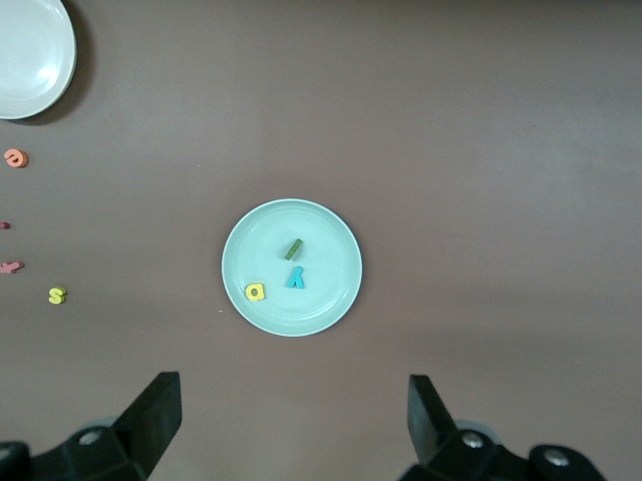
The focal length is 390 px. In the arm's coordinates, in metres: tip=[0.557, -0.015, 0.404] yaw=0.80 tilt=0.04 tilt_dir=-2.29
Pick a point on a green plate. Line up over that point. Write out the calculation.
Green plate: pixel (326, 295)
Going straight down, the gripper lands at: (324, 250)
Gap right in the picture ≈ 0.003 m
Gap up in the picture ≈ -0.067 m
Picture right, in the arm's axes = (cos(yaw), sin(yaw)) = (cos(0.80), sin(0.80)) = (0.697, 0.717)
Picture up, in the arm's axes = (-sin(yaw), cos(yaw)) = (-0.717, 0.697)
Move = gap right × picture right + gap up × picture up = 0.003 × (0.697, 0.717) + (-0.067) × (-0.717, 0.697) = (0.050, -0.045) m
Goal = tip + move = (0.557, -0.015) + (0.050, -0.045) = (0.607, -0.060) m
Distance to move = √(0.050² + (-0.045)²) = 0.067 m
Lined up to begin with (within 0.02 m)? 0.067 ≥ 0.02, so no
